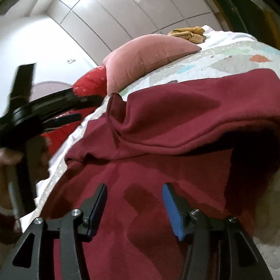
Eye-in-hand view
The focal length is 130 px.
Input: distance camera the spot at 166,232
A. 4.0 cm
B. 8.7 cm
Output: B
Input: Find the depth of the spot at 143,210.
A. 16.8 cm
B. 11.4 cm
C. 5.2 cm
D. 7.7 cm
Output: B
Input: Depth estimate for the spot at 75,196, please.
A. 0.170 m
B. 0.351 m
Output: A
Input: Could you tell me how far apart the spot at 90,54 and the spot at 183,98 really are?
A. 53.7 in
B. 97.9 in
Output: B
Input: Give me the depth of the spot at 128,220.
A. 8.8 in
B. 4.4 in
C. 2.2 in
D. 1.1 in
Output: B
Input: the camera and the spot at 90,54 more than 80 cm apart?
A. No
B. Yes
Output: B
